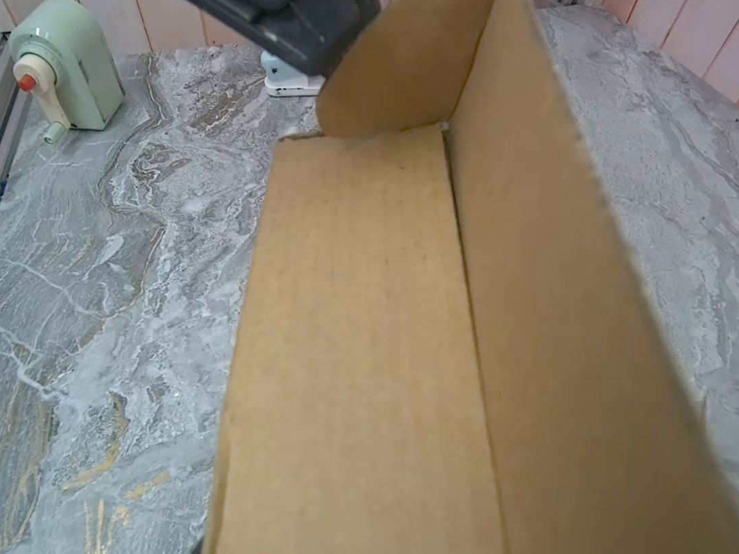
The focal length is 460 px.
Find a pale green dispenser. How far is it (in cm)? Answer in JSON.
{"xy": [63, 67], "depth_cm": 38.3}
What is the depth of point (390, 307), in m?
0.095
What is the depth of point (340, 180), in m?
0.118
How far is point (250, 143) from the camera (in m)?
0.421
